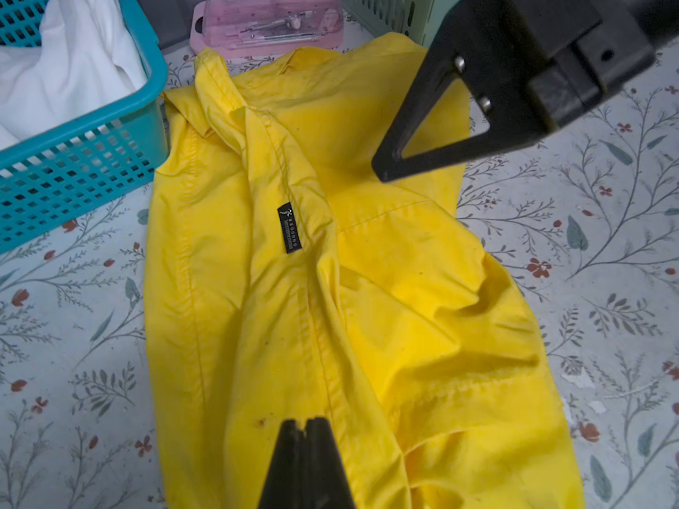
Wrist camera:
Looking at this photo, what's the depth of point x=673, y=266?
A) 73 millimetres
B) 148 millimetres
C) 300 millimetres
C
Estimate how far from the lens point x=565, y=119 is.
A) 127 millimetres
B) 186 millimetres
A
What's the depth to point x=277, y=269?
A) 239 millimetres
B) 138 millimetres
A
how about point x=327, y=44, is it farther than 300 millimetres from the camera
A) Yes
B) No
A
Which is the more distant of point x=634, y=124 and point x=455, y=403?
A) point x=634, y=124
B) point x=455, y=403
A
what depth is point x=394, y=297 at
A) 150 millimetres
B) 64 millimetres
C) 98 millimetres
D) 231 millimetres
D
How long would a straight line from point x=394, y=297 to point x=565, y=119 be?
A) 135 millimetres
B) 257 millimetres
A
